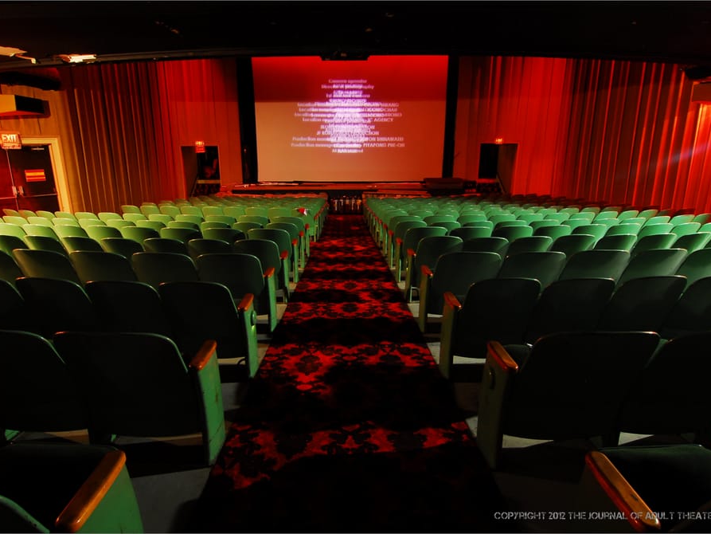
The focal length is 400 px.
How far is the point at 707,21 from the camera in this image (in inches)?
213

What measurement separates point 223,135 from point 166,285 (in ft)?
45.9

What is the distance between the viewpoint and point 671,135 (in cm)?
866

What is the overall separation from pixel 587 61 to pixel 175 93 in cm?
1291

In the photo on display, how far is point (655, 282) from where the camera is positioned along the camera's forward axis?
2.30 meters

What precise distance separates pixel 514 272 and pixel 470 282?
1.09 ft

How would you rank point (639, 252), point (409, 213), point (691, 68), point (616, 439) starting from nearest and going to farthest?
point (616, 439)
point (639, 252)
point (409, 213)
point (691, 68)

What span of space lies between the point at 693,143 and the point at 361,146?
26.7 feet

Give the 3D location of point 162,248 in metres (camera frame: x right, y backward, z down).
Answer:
(-1.72, -3.51, -0.17)

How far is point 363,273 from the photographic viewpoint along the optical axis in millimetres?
5364

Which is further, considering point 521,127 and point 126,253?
point 521,127

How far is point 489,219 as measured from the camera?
559 centimetres

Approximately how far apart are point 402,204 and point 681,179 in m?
5.78

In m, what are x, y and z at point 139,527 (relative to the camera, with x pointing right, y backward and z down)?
(-0.72, -1.31, 0.86)

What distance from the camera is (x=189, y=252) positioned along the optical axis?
3649mm

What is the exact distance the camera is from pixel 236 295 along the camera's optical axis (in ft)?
10.4

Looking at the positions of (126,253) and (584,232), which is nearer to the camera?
(126,253)

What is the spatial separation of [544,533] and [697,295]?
171cm

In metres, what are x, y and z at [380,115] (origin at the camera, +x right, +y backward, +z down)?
(0.76, -12.69, -4.76)

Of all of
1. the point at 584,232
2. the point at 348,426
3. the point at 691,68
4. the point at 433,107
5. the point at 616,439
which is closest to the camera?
the point at 616,439

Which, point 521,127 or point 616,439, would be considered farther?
point 521,127

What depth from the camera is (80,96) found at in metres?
10.2

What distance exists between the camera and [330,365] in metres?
2.89
